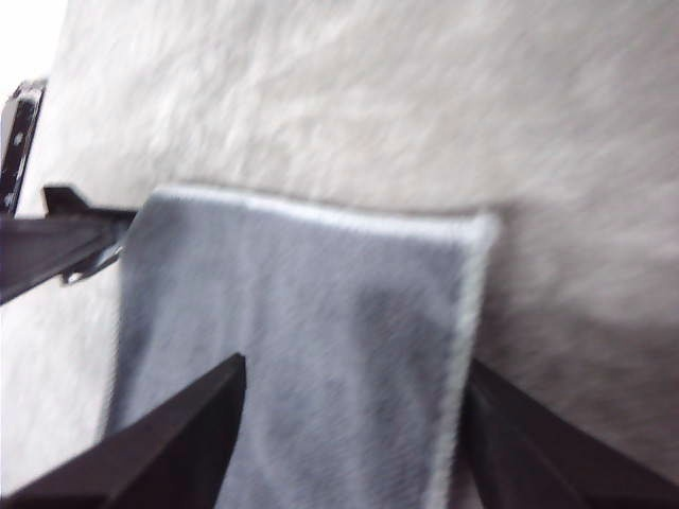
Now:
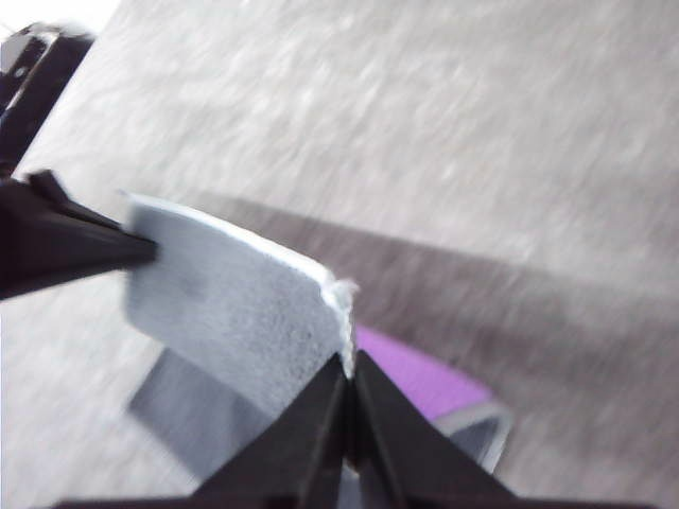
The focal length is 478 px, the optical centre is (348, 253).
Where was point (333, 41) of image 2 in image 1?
[199, 99]
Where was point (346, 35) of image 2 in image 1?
[208, 89]
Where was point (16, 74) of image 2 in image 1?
[15, 142]
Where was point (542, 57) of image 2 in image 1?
[402, 111]
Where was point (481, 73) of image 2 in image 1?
[337, 141]
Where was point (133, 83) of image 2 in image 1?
[64, 163]
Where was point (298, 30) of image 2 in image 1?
[171, 85]
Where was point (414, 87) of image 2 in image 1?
[273, 165]
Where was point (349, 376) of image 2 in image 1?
on the gripper
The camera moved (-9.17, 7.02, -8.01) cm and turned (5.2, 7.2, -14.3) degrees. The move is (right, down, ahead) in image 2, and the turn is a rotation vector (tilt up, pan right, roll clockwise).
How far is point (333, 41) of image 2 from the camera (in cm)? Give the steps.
Match in image 1: (199, 99)
Lens distortion: small
Without the rotation = (199, 99) rotated by (-5.2, -7.2, 14.3) degrees = (175, 100)
Shift in x = 175 - 333 = -158 px
Pixels from centre = 175 - 348 = -173 px
Depth = (focal length * move right - pixels from centre * move ahead) / shift = (478 * (-9.17) - (-173) * (-8.01)) / (-158) = (-4383.26 - 1385.73) / (-158) = -5768.99 / (-158) = 36.5 cm
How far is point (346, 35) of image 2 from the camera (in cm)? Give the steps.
Match in image 1: (208, 89)
Lens distortion: small
Without the rotation = (208, 89) rotated by (-5.2, -7.2, 14.3) degrees = (187, 93)
Shift in x = 187 - 346 = -159 px
Pixels from centre = 187 - 348 = -161 px
Depth = (focal length * move right - pixels from centre * move ahead) / shift = (478 * (-9.17) - (-161) * (-8.01)) / (-159) = (-4383.26 - 1289.61) / (-159) = -5672.87 / (-159) = 35.7 cm
